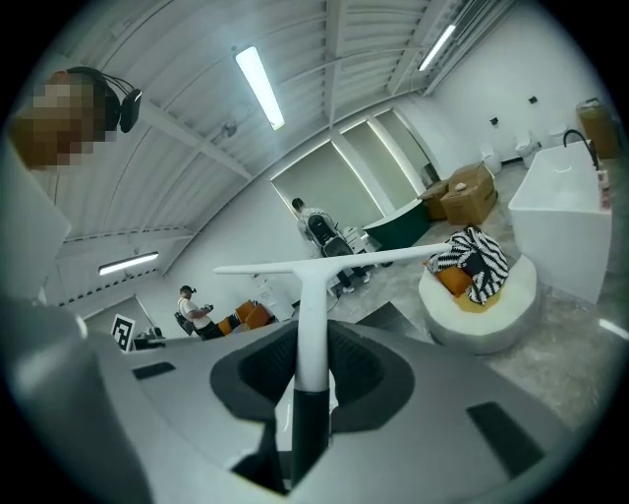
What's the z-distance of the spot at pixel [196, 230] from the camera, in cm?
Roughly 272.5 centimeters.
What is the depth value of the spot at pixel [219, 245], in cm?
Roughly 292.4 centimeters.
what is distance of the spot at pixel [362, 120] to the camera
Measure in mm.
Roughly 2512 millimeters.
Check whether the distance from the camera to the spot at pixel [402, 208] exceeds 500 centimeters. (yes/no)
No.
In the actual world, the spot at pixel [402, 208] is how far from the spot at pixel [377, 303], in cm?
Roughly 196.5 centimeters.
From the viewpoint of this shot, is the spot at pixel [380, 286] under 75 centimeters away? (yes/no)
No.
